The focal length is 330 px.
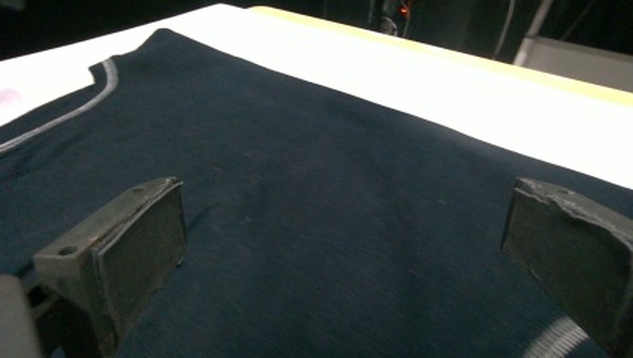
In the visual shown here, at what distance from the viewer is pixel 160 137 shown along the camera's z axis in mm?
262

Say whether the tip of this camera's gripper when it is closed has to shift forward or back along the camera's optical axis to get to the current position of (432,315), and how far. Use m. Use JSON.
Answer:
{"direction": "forward", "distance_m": 0.039}

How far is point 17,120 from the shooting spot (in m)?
0.285

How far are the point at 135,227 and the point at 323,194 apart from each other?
0.149 metres

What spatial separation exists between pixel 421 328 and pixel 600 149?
248 millimetres

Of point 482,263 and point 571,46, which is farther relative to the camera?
point 571,46

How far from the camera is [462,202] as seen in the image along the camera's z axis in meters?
0.205

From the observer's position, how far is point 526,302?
15.5 cm

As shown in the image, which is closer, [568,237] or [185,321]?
[568,237]

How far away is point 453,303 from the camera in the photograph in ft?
0.512

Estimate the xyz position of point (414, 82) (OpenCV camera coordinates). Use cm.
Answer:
(10.9, -10.7, 36.1)

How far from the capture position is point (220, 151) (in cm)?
25.0

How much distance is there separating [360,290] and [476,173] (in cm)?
12.0

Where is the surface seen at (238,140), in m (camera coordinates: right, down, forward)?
(-0.062, -0.030, 0.260)

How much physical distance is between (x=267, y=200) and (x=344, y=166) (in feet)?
0.202

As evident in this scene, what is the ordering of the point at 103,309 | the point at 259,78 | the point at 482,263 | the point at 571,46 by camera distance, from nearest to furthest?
the point at 103,309 → the point at 482,263 → the point at 259,78 → the point at 571,46

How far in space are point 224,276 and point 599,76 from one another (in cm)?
176.4

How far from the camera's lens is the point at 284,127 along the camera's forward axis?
0.894 feet

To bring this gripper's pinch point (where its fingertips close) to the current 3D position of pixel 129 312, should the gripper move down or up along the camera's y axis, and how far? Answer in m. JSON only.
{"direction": "down", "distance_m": 0.022}

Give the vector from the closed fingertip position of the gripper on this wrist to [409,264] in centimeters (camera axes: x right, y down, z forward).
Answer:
(4.1, 3.9, 6.0)

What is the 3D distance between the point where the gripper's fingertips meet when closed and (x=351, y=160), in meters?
0.130

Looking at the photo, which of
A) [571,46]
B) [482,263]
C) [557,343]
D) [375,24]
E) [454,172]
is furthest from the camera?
[375,24]

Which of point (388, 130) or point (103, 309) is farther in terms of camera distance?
point (388, 130)

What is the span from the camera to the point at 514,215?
0.289ft

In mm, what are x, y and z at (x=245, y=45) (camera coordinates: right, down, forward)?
(-94, -179, 434)

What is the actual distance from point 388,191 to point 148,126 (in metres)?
0.207

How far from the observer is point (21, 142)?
249 millimetres
